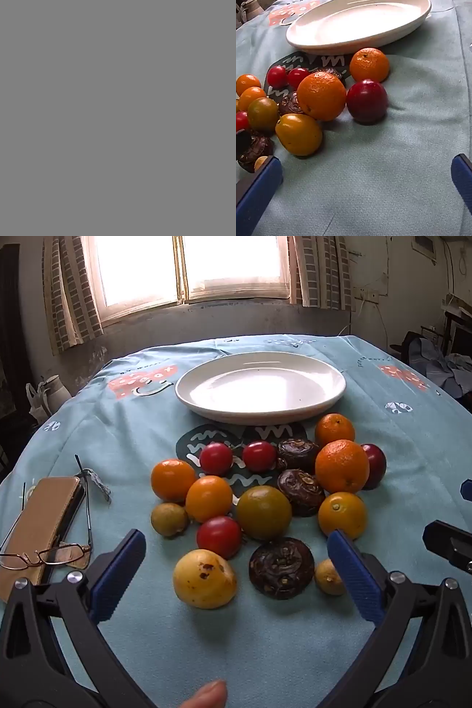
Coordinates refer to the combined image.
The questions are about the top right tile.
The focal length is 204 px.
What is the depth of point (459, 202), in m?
0.116
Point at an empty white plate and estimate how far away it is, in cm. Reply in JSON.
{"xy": [359, 21], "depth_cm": 35.4}
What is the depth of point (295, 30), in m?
0.350
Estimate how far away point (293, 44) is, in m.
0.282
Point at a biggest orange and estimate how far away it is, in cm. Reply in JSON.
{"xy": [321, 96], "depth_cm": 17.1}
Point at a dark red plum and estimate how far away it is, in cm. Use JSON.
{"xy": [367, 101], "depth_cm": 17.7}
